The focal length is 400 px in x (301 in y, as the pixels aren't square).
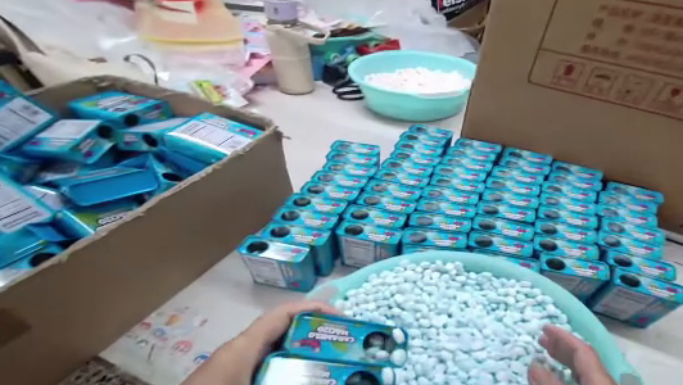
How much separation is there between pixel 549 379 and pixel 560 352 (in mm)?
52

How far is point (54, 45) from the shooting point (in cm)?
89.4

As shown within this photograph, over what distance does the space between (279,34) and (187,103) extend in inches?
14.92

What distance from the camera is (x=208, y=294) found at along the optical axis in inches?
22.02

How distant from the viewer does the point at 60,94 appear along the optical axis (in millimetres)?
670

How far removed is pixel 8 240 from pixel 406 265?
41.7cm

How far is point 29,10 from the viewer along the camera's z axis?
918 mm

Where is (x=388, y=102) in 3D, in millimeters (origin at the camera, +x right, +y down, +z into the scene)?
(111, -273, 913)

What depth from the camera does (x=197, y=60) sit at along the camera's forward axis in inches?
39.73

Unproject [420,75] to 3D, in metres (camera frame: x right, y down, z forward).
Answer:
(0.209, -0.404, 1.024)

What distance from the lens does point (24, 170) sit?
0.588m

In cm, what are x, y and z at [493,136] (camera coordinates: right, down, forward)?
(27.0, -13.3, 67.4)

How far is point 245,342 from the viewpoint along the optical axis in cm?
25.5

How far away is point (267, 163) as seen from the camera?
582 millimetres

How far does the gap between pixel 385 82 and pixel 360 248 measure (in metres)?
0.675

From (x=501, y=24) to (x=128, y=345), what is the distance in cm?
70.3

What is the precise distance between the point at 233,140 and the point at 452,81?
2.305 feet

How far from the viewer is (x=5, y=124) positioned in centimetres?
59.4
